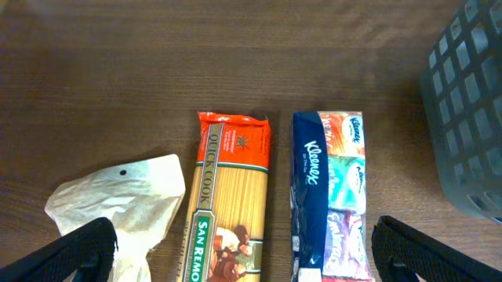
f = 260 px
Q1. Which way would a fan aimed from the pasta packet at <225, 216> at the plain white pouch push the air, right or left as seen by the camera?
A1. Left

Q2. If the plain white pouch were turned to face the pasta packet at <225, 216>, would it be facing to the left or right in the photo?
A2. Right

